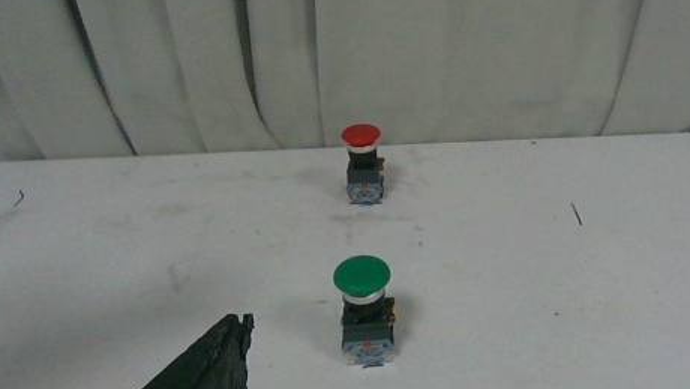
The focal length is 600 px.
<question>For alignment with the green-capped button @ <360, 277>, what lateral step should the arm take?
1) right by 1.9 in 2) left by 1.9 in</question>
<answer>2</answer>
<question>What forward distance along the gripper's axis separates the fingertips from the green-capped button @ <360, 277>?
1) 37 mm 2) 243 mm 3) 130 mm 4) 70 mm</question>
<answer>2</answer>
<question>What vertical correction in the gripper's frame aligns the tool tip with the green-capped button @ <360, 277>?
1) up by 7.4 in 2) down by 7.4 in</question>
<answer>2</answer>
